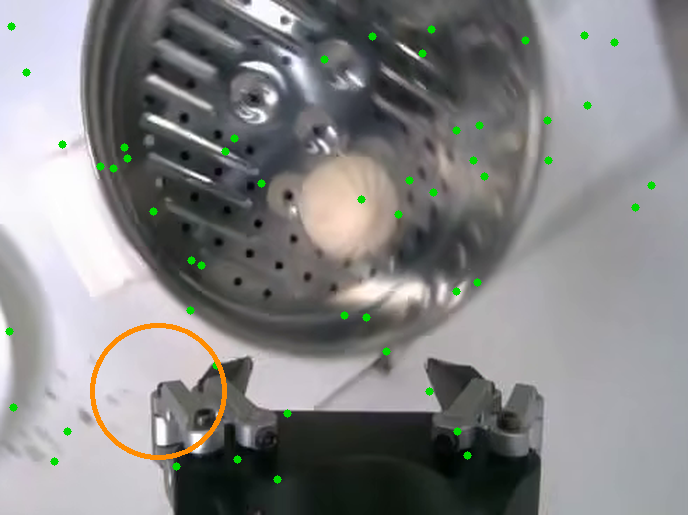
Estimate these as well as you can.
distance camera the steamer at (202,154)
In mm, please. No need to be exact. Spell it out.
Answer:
three hundred twenty-four millimetres
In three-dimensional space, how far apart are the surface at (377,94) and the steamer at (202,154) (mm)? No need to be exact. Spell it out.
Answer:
one hundred forty-five millimetres
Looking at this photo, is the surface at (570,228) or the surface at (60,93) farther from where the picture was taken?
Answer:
the surface at (570,228)
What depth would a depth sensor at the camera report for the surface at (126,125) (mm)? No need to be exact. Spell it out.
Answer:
two hundred ninety-nine millimetres
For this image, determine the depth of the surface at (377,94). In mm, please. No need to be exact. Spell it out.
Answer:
three hundred sixty-four millimetres
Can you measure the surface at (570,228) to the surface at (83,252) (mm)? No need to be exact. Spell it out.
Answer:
five hundred twenty-three millimetres
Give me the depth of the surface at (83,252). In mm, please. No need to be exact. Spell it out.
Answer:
three hundred eighty-six millimetres
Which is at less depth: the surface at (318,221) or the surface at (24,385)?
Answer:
the surface at (318,221)
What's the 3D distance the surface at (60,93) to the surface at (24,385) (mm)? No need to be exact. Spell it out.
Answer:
two hundred seventy-two millimetres
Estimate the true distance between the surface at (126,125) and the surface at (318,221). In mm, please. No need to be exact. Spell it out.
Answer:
one hundred forty-five millimetres
